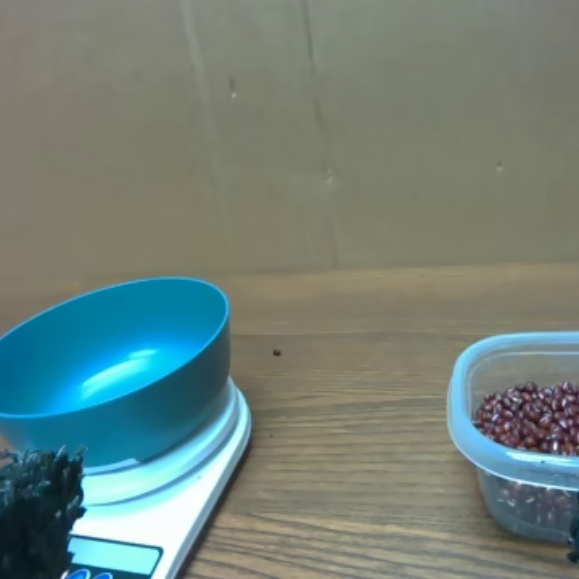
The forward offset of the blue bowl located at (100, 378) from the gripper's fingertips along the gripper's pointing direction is twenty-six centimetres.
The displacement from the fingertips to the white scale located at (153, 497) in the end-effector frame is eleven centimetres to the left, seventeen centimetres down and sixteen centimetres forward.
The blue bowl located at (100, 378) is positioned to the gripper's left.
